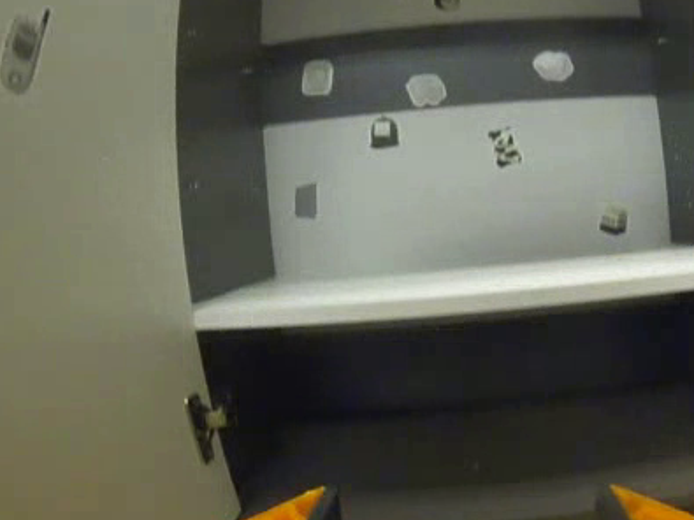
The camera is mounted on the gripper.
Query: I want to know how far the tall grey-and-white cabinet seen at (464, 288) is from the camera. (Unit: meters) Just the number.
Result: 0.386
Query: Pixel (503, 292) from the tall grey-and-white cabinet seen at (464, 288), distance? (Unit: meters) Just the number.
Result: 0.033
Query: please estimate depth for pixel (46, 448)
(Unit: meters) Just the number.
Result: 0.241
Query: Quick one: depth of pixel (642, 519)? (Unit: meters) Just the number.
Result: 0.113
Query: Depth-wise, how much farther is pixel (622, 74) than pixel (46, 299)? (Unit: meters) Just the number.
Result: 0.337
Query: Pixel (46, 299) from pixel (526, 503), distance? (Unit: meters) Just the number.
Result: 0.381
